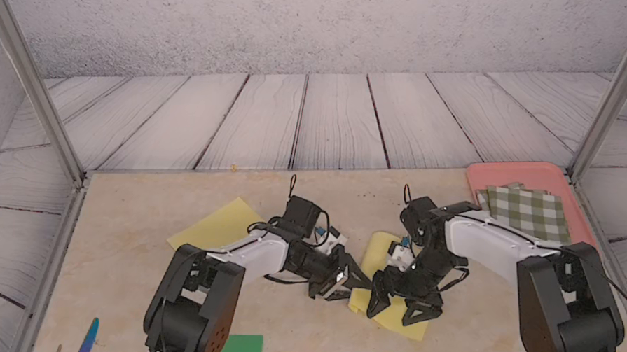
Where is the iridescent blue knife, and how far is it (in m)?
(85, 350), 0.951 m
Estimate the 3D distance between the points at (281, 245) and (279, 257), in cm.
1.8
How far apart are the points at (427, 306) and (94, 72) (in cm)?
79.3
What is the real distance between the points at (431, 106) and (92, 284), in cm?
79.6
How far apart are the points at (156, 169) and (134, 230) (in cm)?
19.3
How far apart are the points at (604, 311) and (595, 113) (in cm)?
70.9
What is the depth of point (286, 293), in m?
1.010
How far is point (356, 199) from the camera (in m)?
1.193
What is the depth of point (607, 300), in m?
0.588
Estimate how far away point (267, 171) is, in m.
1.262
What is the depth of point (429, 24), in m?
0.999
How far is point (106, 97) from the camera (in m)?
1.121
